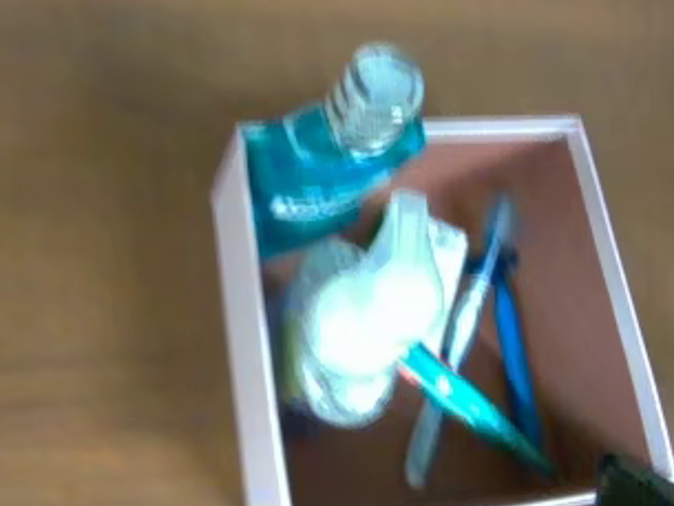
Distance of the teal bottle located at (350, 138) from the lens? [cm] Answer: 30.3 cm.
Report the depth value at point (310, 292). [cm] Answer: 31.9 cm.
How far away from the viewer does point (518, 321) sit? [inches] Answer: 18.3 in.
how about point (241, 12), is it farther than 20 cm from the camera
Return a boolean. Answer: True
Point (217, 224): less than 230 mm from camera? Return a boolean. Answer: False
